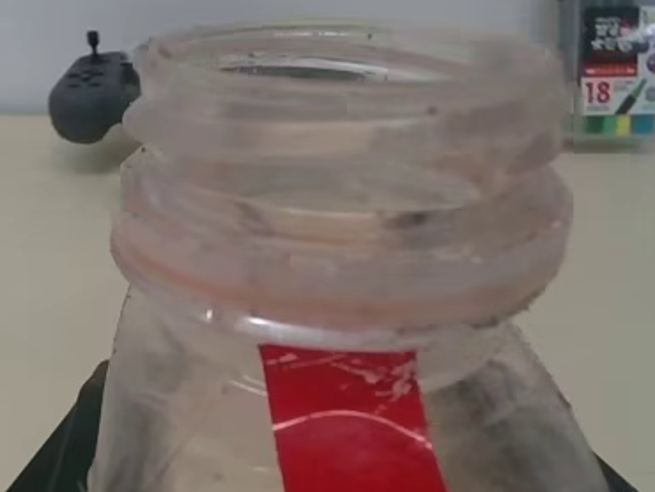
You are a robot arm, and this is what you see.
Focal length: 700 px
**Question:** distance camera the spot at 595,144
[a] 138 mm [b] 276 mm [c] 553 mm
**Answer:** c

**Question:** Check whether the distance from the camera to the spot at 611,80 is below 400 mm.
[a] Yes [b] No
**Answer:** b

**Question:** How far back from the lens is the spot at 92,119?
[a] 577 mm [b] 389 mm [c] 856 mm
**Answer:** b

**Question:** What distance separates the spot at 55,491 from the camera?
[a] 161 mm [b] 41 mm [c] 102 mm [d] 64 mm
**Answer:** d

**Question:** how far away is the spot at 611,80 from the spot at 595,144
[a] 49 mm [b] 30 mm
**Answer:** a

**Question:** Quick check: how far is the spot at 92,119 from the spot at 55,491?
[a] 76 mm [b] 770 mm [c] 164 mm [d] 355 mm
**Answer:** d

